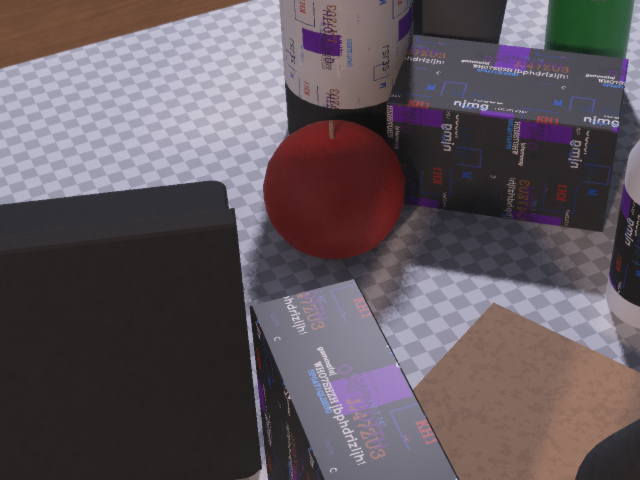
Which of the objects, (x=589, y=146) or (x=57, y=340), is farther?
(x=589, y=146)

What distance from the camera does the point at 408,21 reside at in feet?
2.276

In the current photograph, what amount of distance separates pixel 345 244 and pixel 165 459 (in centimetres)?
16.0

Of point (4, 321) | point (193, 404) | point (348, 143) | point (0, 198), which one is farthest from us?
point (0, 198)

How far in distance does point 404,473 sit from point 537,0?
22.23 inches

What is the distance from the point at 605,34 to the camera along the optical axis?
73.1cm

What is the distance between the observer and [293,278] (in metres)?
0.662

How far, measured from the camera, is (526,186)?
2.203ft

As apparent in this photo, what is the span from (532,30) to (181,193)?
0.284 m

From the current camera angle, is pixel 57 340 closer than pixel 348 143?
Yes

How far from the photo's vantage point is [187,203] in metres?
0.693

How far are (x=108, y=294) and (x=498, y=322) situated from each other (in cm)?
23.8

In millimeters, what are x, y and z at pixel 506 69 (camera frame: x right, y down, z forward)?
(103, -94, 678)

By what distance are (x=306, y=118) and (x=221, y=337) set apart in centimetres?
28.6

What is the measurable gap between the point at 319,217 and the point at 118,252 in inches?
9.09

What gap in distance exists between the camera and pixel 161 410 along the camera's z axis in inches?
19.64

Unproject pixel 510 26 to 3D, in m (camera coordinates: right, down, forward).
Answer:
(0.130, -0.145, 0.838)

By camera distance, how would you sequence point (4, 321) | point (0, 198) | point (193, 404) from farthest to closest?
point (0, 198)
point (193, 404)
point (4, 321)

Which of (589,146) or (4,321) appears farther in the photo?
(589,146)

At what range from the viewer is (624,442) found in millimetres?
385

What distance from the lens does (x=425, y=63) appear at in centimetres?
68.5

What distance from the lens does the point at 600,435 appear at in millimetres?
547

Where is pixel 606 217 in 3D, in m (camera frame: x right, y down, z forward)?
(0.160, -0.013, 0.689)
